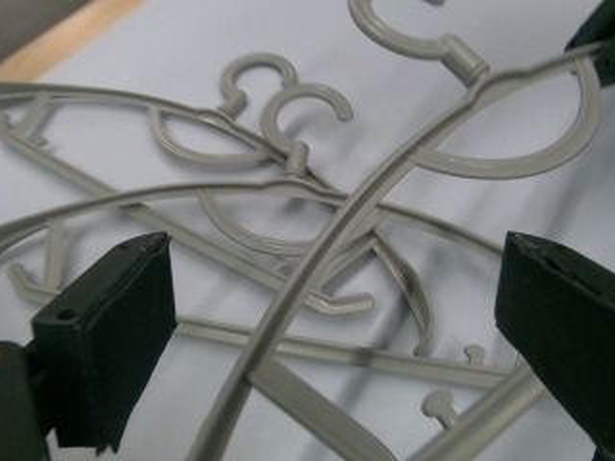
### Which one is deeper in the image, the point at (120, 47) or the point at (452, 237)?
the point at (120, 47)

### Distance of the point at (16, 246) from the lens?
0.283 m

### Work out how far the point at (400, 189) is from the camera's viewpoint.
0.287 m

